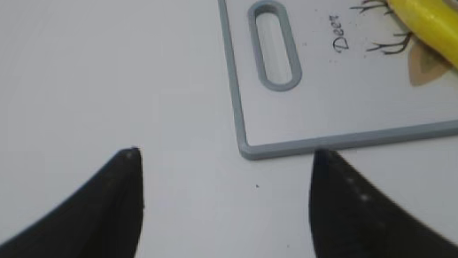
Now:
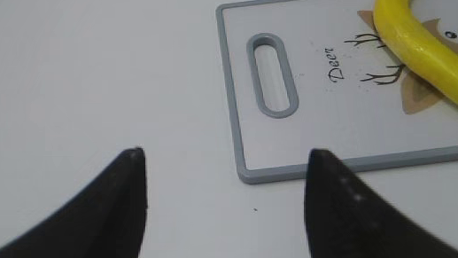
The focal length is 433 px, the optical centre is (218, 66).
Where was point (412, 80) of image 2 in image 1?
[420, 49]
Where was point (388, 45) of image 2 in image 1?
[396, 12]
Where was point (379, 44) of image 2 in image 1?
[386, 11]
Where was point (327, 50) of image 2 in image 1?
[332, 17]
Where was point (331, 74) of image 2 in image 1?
[336, 44]
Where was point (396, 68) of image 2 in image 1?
[403, 36]
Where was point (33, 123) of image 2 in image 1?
[28, 99]
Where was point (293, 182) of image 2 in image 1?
[296, 157]
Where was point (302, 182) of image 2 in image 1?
[305, 157]
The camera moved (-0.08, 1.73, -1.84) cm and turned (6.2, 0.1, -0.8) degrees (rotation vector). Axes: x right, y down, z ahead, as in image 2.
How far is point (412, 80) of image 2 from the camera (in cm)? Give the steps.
Match in image 1: (420, 49)
Lens distortion: small
Corrected for the turn = (420, 49) rotated by (-6.2, -0.1, 0.8) degrees = (419, 99)
Shift in y = 99 − 80 = 19 px
Pixels from centre = 99 − 66 = 33 px
Depth = (focal length × move down − pixels from centre × move ahead) / shift = (433 × 1.73 − 33 × (-1.84)) / 19 = (749.09 − (-60.72)) / 19 = 809.81 / 19 = 42.6 cm
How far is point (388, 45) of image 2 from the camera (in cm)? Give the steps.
Match in image 1: (396, 12)
Lens distortion: small
Corrected for the turn = (396, 12) rotated by (-6.2, -0.1, 0.8) degrees = (394, 62)
Shift in y = 62 − 45 = 17 px
Pixels from centre = 62 − 66 = -4 px
Depth = (focal length × move down − pixels from centre × move ahead) / shift = (433 × 1.73 − (-4) × (-1.84)) / 17 = (749.09 − 7.36) / 17 = 741.73 / 17 = 43.6 cm
